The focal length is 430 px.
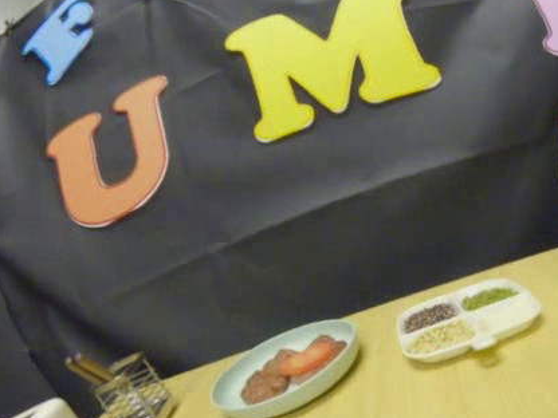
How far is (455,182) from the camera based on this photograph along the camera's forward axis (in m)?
0.731

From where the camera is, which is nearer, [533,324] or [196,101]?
[533,324]

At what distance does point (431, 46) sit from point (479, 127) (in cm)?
21.6

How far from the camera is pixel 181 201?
33.76 inches

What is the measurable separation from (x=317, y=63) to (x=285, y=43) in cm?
9.4

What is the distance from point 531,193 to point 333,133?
0.389 metres

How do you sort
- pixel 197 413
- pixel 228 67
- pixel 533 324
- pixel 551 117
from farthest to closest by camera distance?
pixel 228 67 → pixel 551 117 → pixel 197 413 → pixel 533 324

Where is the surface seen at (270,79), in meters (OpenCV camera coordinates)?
(-0.045, -0.291, 0.825)

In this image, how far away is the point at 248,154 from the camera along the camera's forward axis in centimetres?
82.8

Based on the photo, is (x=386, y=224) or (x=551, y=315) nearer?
(x=551, y=315)

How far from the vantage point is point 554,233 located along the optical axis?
68.6 cm

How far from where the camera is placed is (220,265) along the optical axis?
2.741 ft

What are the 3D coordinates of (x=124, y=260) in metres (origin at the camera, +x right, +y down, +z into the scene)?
(-0.344, 0.093, 0.886)

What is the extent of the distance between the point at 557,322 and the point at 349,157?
509mm

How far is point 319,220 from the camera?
2.591ft

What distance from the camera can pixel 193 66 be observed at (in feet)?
2.843

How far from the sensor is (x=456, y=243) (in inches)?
28.74
